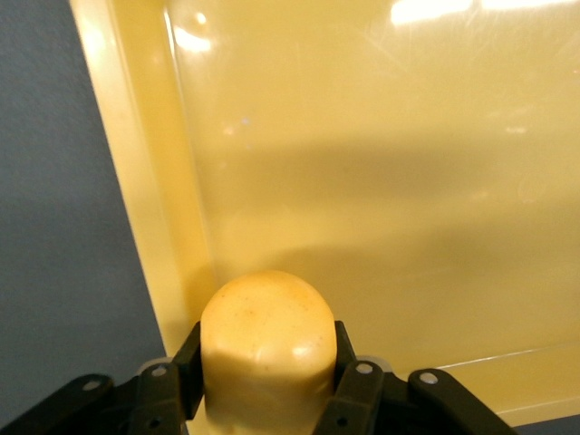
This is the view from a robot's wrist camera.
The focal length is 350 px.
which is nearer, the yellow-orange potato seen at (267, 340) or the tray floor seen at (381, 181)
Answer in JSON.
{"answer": "yellow-orange potato"}
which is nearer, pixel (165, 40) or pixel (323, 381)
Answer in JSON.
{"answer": "pixel (323, 381)"}
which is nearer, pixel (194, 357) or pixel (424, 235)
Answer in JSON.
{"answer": "pixel (194, 357)"}
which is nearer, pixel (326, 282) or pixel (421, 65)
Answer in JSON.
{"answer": "pixel (421, 65)"}
